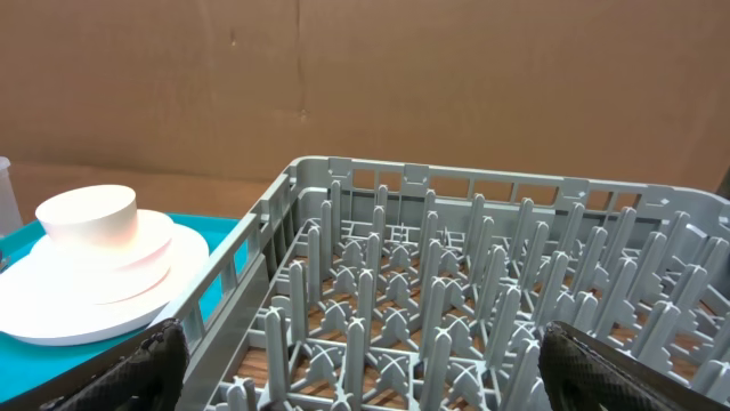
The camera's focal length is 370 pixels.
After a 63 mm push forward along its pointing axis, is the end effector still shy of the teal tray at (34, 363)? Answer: yes
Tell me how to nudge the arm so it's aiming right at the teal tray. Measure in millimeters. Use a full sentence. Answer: Aligning the claw with the teal tray in the gripper frame takes 260 mm left and 165 mm down.
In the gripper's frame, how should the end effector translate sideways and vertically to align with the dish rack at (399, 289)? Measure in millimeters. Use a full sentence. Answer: To center the dish rack at (399, 289) on the tool axis, the gripper moves 36 mm right and 156 mm down.
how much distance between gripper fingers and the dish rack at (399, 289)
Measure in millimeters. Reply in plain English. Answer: Straight-line range from the fingertips to the dish rack: 275 mm.
